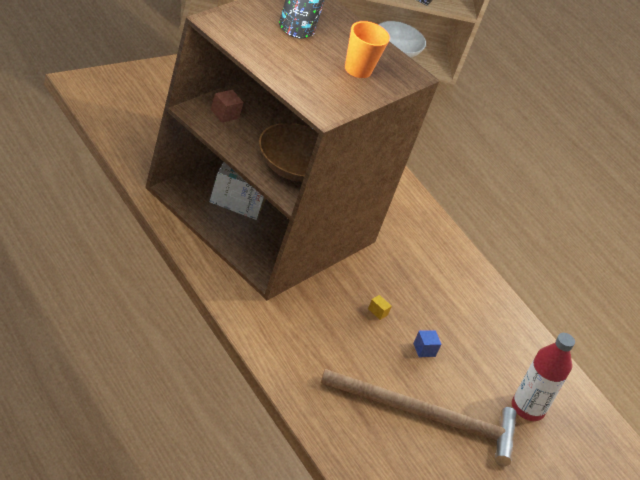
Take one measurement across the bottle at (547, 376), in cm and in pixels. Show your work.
Physical size ≈ 6.1 cm
Opposite edges: (530, 367), (562, 385)
Apparent size = √((562 − 530)² + (385 − 367)²) = 37 px
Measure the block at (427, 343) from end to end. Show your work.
Physical size ≈ 4.9 cm
Opposite edges: (413, 343), (440, 343)
Apparent size = 440 − 413 = 27 px
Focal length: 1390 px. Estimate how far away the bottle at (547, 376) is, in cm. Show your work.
Depth = focal length × physical size / apparent size = 1390 × 6.1 / 37 = 229.2 cm
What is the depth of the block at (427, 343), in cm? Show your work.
Depth = focal length × physical size / apparent size = 1390 × 4.9 / 27 = 252.3 cm
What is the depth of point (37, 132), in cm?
378.9
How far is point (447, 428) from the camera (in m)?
2.329
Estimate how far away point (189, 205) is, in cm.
255.0
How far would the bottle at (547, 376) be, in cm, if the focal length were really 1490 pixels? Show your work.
Depth = focal length × physical size / apparent size = 1490 × 6.1 / 37 = 245.6 cm
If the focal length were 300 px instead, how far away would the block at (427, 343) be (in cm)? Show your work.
Depth = focal length × physical size / apparent size = 300 × 4.9 / 27 = 54.4 cm
